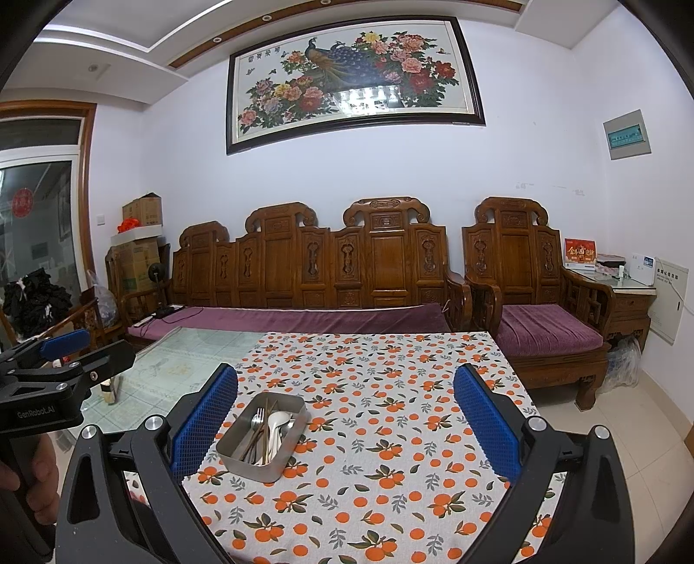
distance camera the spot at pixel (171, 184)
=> 185.4 centimeters
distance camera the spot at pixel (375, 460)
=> 41.6 centimeters
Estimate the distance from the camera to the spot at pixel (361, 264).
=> 159.8 centimeters
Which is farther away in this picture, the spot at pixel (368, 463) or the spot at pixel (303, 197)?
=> the spot at pixel (303, 197)
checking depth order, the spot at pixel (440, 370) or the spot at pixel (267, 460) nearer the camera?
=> the spot at pixel (267, 460)
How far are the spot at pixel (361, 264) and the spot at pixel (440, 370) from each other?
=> 100.5 centimeters
